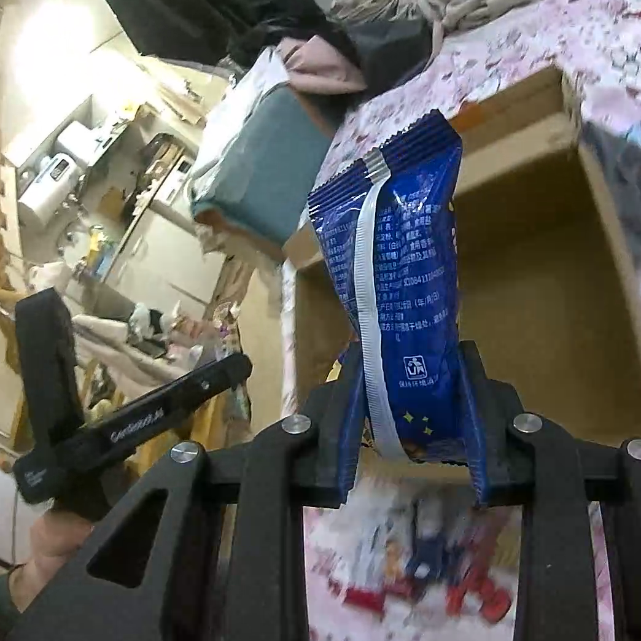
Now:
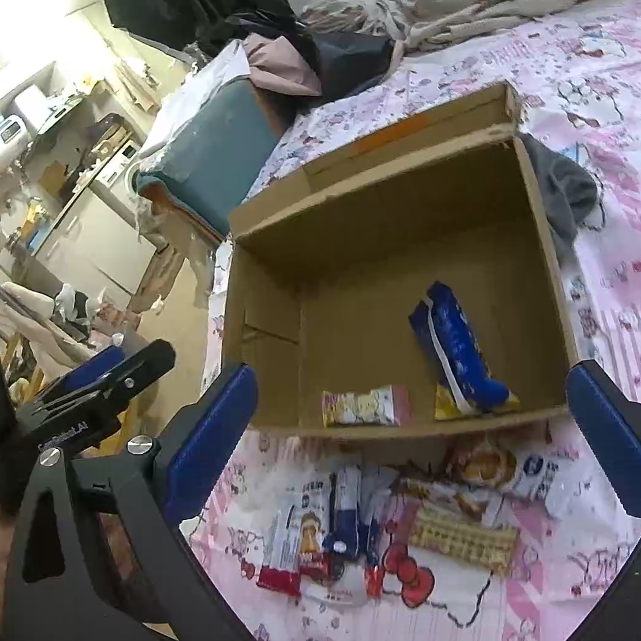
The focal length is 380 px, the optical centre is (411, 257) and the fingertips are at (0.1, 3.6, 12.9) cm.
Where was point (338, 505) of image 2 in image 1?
[420, 531]
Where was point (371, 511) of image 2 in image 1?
[453, 534]
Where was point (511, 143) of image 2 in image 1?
[575, 152]
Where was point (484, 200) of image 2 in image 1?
[551, 205]
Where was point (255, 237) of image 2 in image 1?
[314, 268]
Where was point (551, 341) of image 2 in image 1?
[625, 359]
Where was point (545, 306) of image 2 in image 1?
[619, 320]
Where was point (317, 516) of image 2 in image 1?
[401, 540]
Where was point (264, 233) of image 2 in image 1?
[322, 263]
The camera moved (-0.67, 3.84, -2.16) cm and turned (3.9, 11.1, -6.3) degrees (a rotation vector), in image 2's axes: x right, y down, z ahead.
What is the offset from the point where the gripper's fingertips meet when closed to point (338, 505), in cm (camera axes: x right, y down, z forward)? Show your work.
Match in image 1: (420, 531)
Lens distortion: too large to triangulate
Depth ≈ 24.3 cm
Right of the camera ≈ -5.6 cm
Down from the camera ≈ 19.2 cm
From the fingertips = (right, down, depth) − fingertips = (-5.6, 19.2, 24.3) − (0.1, 3.6, 12.9) = (-5.7, 15.6, 11.4) cm
Between the fingers? no
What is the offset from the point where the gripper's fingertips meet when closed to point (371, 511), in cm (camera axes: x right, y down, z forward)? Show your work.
Match in image 1: (453, 534)
Lens distortion: too large to triangulate
Depth ≈ 24.9 cm
Right of the camera ≈ -3.2 cm
Down from the camera ≈ 20.0 cm
From the fingertips = (right, down, depth) − fingertips = (-3.2, 20.0, 24.9) − (0.1, 3.6, 12.9) = (-3.3, 16.4, 12.0) cm
Between the fingers? no
